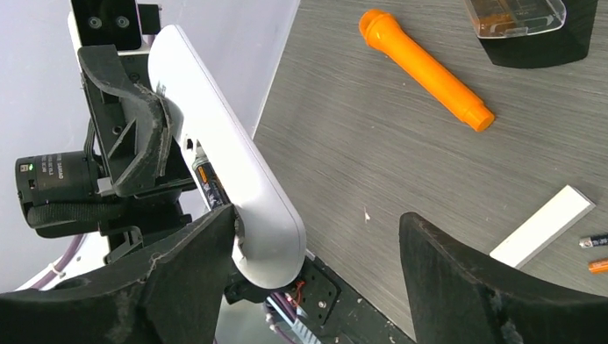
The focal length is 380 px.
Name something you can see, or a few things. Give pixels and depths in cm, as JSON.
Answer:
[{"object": "grey battery", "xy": [607, 240], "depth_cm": 31.9}]

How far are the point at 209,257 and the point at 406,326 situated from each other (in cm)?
41.0

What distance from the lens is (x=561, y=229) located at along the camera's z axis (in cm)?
33.4

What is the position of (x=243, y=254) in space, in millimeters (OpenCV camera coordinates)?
(-23, 31, 146)

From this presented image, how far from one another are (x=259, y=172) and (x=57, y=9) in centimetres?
56.8

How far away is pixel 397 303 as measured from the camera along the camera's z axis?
1.561ft

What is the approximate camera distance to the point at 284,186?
666mm

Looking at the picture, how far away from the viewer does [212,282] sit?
0.124 m

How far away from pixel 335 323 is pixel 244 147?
45.7 cm

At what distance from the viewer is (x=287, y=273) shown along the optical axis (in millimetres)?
141

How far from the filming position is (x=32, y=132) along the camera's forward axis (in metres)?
0.589

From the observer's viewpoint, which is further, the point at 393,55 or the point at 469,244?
the point at 393,55

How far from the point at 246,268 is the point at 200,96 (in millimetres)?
77

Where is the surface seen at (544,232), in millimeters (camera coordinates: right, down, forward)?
(223, 57, 339)

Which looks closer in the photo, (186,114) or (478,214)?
(186,114)

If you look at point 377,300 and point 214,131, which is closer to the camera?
point 214,131

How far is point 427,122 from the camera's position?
1.557 ft

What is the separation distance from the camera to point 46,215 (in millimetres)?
295
